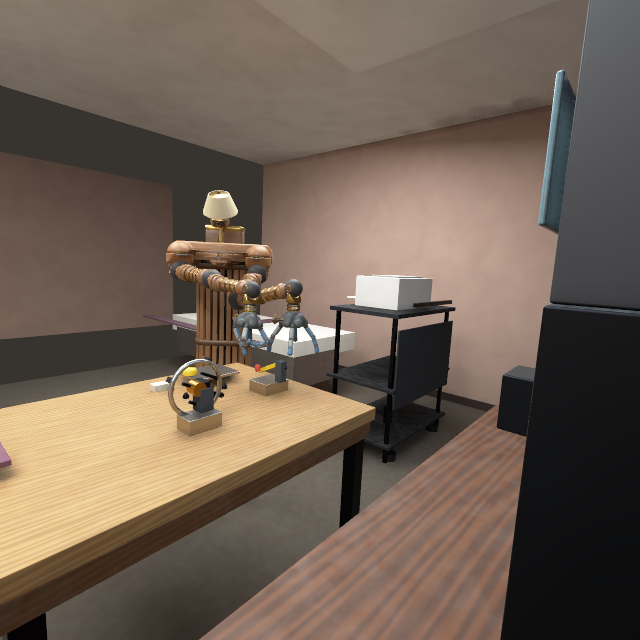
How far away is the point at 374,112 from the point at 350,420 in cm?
320.4

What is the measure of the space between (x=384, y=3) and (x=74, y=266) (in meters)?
6.385

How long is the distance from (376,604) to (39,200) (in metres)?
7.493

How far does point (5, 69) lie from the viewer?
3.057m

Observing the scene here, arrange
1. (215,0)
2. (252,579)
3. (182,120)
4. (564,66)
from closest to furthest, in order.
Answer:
(252,579)
(215,0)
(564,66)
(182,120)

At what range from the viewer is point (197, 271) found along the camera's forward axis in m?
2.087

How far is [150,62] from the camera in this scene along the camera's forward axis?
2842mm

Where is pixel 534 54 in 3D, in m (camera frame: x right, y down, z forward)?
(1.421, -1.759, 2.509)

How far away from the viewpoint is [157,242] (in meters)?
7.501

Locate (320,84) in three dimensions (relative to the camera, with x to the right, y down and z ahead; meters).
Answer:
(0.004, -1.903, 3.061)

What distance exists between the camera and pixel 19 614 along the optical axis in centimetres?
66.6

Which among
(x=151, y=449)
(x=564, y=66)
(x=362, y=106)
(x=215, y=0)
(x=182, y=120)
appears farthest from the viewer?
(x=182, y=120)

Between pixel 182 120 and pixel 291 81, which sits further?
pixel 182 120

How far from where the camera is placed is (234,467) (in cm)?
101.8

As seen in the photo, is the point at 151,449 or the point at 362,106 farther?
the point at 362,106

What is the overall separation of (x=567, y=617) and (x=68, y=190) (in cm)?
778.9

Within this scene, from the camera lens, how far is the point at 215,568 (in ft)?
5.505

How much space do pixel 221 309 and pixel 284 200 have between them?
3328 mm

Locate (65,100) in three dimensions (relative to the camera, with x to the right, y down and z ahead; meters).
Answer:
(-2.430, -2.096, 3.617)

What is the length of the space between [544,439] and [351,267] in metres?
4.580

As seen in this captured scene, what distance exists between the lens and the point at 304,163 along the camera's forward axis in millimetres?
5103

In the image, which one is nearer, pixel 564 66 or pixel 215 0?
pixel 215 0

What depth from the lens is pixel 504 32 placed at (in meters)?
2.296
